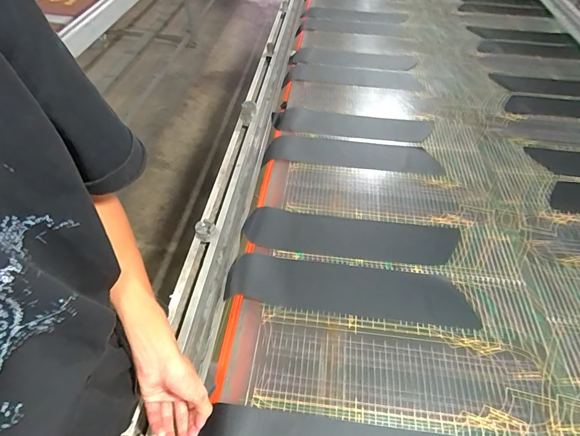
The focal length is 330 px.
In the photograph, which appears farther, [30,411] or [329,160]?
[329,160]

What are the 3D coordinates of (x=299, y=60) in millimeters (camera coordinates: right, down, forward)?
(37, -586, 1250)

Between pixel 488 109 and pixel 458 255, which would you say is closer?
pixel 458 255

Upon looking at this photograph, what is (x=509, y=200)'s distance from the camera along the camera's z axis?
31.87 inches

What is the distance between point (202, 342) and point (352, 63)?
1036 millimetres

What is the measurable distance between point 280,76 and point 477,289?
94.7cm

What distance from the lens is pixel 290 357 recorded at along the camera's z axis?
558mm

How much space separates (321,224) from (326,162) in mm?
231

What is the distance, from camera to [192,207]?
1.770 meters

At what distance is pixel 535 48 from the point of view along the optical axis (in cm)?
144.4

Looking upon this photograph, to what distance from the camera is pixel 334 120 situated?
991 millimetres

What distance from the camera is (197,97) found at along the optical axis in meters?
2.560

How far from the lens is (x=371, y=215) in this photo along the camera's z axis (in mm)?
763

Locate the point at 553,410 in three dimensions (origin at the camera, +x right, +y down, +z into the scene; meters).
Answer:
(0.418, 0.305, 0.517)

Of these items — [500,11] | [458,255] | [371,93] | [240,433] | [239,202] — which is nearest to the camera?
[240,433]

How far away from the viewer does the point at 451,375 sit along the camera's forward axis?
1.793 ft

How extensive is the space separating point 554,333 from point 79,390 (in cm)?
73.5

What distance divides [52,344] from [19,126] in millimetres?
191

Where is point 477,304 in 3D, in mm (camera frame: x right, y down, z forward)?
(358, 166, 629)

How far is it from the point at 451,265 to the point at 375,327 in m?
0.219

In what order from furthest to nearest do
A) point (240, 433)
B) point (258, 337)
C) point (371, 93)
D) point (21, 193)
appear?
1. point (371, 93)
2. point (258, 337)
3. point (240, 433)
4. point (21, 193)

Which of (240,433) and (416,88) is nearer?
(240,433)

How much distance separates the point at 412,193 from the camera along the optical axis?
811 mm
